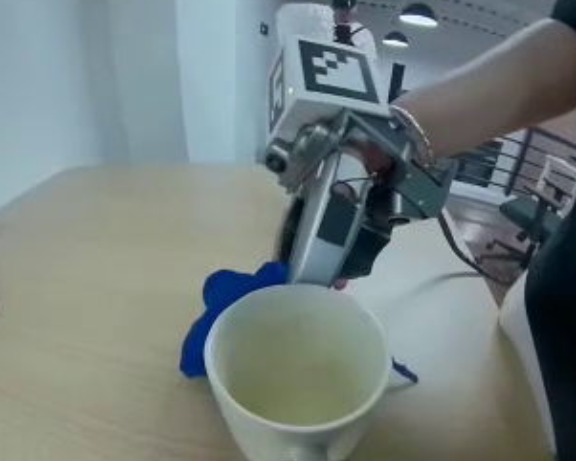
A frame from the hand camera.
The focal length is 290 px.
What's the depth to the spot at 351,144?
19 cm.
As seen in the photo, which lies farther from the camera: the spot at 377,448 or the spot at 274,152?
I'd go with the spot at 274,152.
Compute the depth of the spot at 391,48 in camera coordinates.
Looks like 259 cm.
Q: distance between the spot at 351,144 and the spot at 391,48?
Best guess: 308 cm.
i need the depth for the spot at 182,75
The spot at 182,75 sits about 92 cm away.
